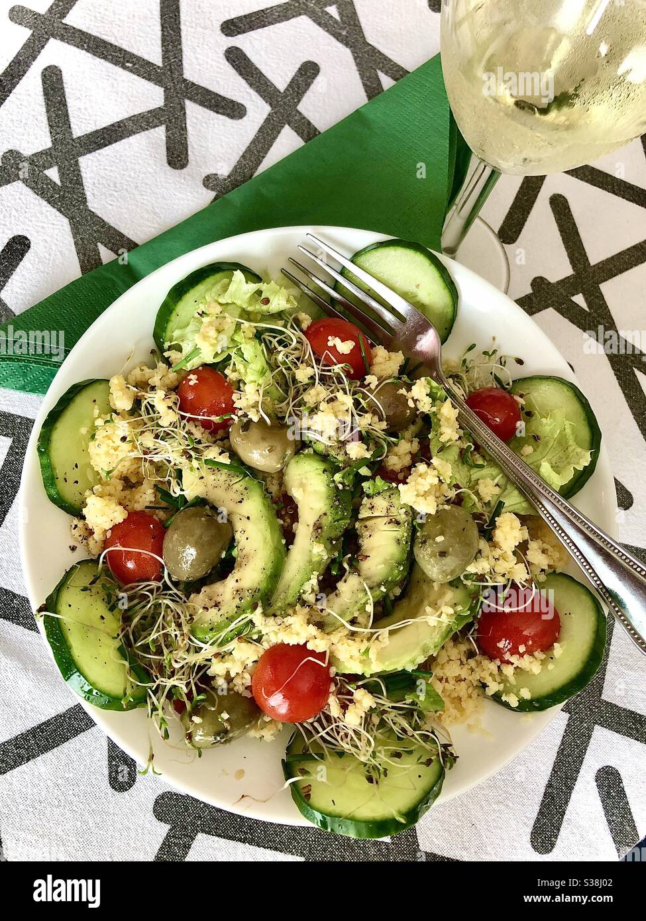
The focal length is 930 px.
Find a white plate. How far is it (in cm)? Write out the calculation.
Position in the image: (134, 342)
Endpoints: (264, 816), (291, 231)
Size in pixels = sqrt((291 - 264)^2 + (816 - 231)^2) = 586 px
Real size ≈ 23.8 cm
Depth = focal length * real size / size in pixels = 930 * 23.8 / 586 = 37.8 cm
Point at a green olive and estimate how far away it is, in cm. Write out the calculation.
Position in the image: (219, 718)
Endpoints: (185, 730), (256, 705)
Size in pixels = sqrt((256 - 185)^2 + (730 - 705)^2) = 75 px
Real size ≈ 2.9 cm
Depth = focal length * real size / size in pixels = 930 * 2.9 / 75 = 36.0 cm
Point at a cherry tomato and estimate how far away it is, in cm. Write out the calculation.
Position in the image: (518, 625)
Endpoints: (478, 639), (556, 611)
Size in pixels = sqrt((556 - 478)^2 + (639 - 611)^2) = 83 px
Real size ≈ 3.3 cm
Depth = focal length * real size / size in pixels = 930 * 3.3 / 83 = 37.0 cm
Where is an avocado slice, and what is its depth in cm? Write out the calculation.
Position in the image: (248, 546)
Endpoints: (230, 638), (237, 467)
Size in pixels = sqrt((237 - 230)^2 + (638 - 467)^2) = 171 px
Real size ≈ 6.6 cm
Depth = focal length * real size / size in pixels = 930 * 6.6 / 171 = 35.9 cm
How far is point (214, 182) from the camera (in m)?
0.456
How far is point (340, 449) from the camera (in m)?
0.362
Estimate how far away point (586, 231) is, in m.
0.474
